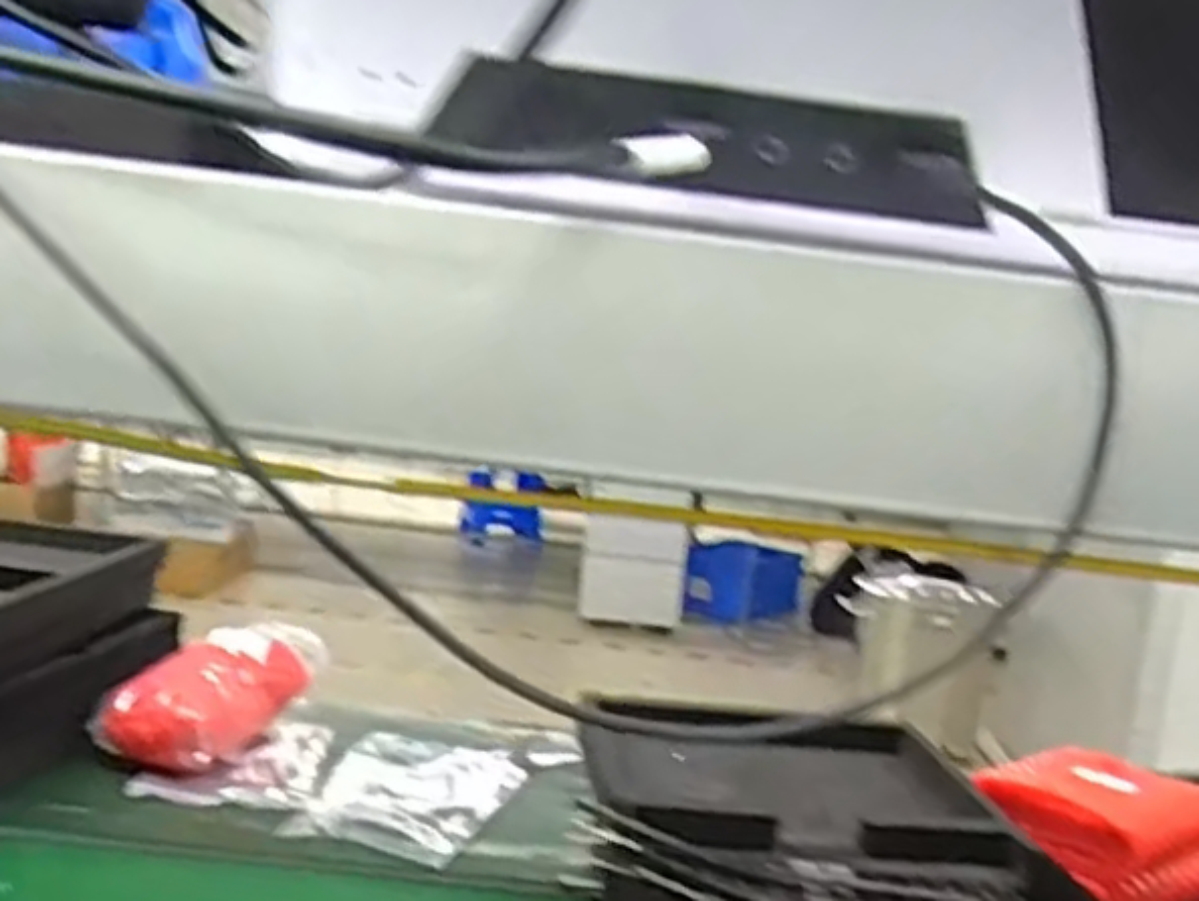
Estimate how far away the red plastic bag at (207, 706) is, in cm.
112.1
